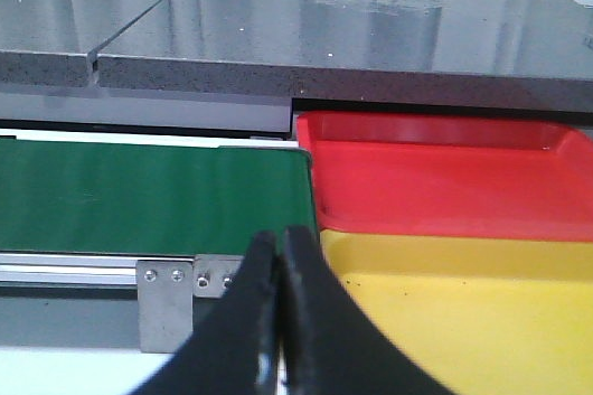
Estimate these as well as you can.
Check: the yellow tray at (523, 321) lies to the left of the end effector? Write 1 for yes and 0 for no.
0
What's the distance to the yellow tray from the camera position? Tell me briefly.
15.0 in or so.
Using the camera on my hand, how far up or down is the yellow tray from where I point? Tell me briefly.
7.6 in down relative to the gripper axis.
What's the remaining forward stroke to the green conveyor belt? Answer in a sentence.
It's 9.3 in.
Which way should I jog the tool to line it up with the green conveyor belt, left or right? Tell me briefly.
Left, that's it.
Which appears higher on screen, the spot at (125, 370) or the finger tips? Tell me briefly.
In the picture, the finger tips appear higher than the spot at (125, 370).
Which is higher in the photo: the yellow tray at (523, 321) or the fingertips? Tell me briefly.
The fingertips are higher in the photo.
